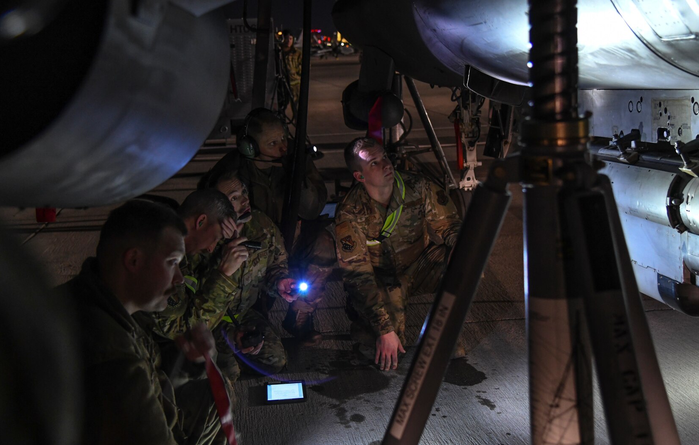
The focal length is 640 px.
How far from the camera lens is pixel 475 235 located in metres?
0.96

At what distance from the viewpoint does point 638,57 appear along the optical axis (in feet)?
6.37

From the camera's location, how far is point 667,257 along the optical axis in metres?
2.56

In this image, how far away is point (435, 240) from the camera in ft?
12.0

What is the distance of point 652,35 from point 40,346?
1.82 m

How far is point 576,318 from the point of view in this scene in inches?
35.2

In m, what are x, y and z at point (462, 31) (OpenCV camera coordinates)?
(0.44, -0.74, 2.50)

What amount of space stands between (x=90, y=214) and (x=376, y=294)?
4.39 m

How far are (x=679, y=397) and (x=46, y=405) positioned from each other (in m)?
2.77

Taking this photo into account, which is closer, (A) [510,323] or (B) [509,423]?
(B) [509,423]

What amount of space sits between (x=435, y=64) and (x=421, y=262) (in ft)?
3.43

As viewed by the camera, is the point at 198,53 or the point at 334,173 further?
the point at 334,173

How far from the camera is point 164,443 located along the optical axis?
136 centimetres

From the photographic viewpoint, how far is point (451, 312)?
3.14 ft

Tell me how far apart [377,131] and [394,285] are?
3.73 ft

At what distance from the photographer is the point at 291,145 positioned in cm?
437

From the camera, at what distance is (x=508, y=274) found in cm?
430

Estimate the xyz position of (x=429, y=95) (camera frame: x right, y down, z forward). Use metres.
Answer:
(2.16, -3.43, 17.42)

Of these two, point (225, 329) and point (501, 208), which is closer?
point (501, 208)

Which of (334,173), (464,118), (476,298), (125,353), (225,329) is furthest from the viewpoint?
(334,173)

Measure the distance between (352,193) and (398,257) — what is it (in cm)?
44

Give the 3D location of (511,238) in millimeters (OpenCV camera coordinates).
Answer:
(1272, 126, 5083)

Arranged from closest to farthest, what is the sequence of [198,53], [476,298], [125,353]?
1. [198,53]
2. [125,353]
3. [476,298]
